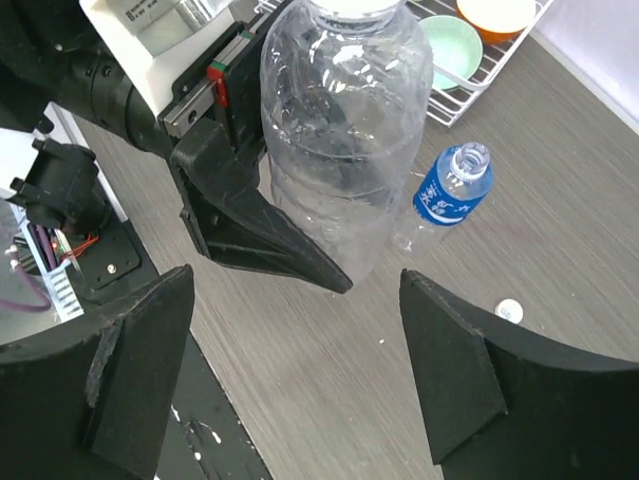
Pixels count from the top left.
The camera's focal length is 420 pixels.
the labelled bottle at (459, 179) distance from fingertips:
11.2in
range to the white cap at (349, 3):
4.3in
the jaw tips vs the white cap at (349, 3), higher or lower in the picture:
lower
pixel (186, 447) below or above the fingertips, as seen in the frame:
below
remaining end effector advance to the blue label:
7.8in
